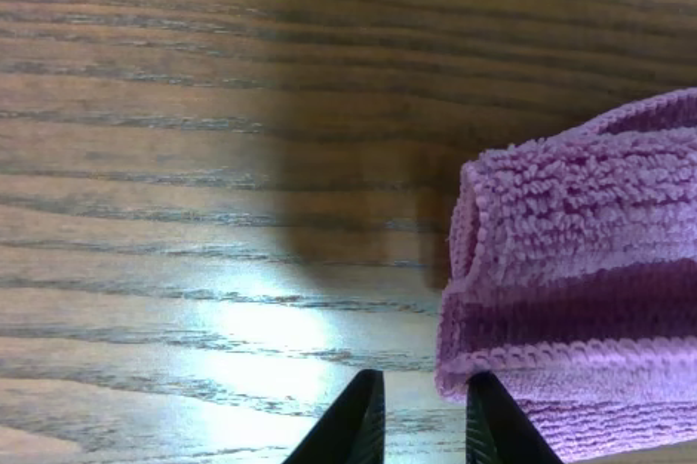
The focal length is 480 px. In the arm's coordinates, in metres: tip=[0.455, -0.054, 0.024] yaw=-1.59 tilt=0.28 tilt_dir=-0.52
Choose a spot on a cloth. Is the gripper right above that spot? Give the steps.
Cloth: pixel (666, 304)
Where the gripper would land: (401, 323)
Gap right in the picture ~ 0.053 m
Gap up in the picture ~ 0.016 m
Picture right, in the arm's axes = (cos(yaw), sin(yaw)) = (cos(-1.59), sin(-1.59)) = (-0.019, -1.000)
Picture up, in the arm's axes = (-sin(yaw), cos(yaw)) = (1.000, -0.019)
Move = gap right * picture right + gap up * picture up = 0.053 * (-0.019, -1.000) + 0.016 * (1.000, -0.019) = (0.015, -0.053) m
Goal = tip + move = (0.455, -0.054) + (0.015, -0.053) = (0.470, -0.107) m
Distance to move = sqrt(0.015**2 + (-0.053)**2) = 0.055 m
Lined up (within 0.02 m)? 0.055 >= 0.02, so no
